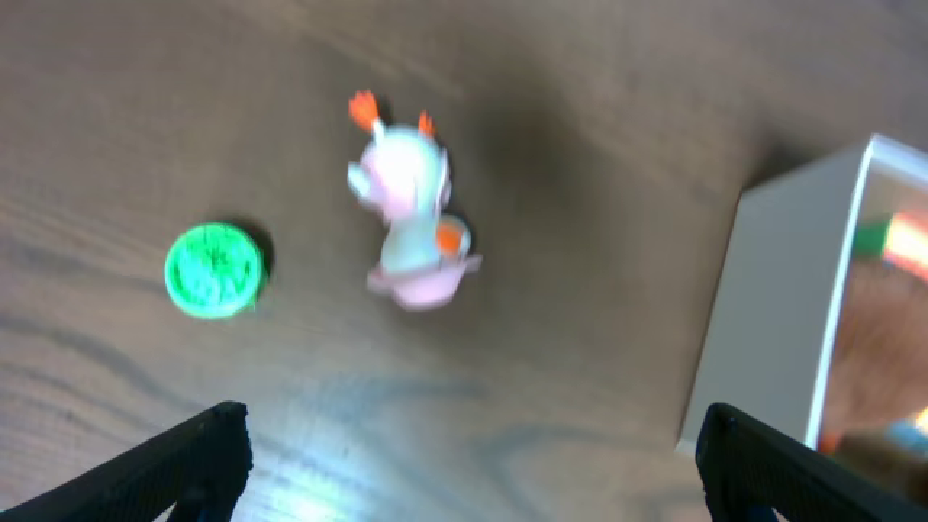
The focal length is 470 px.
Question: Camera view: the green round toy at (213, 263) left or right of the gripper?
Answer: Left.

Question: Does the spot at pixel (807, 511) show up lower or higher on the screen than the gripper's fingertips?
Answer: Lower.

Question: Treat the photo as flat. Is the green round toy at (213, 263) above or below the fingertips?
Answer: Above.

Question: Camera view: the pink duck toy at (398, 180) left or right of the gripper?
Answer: Left.

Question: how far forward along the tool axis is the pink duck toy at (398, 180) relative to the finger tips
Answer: 188 millimeters.

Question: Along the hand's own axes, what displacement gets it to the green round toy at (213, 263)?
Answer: Left: 143 millimeters, then down: 45 millimeters, then forward: 166 millimeters.

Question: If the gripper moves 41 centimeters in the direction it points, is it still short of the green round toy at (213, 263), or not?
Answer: No.

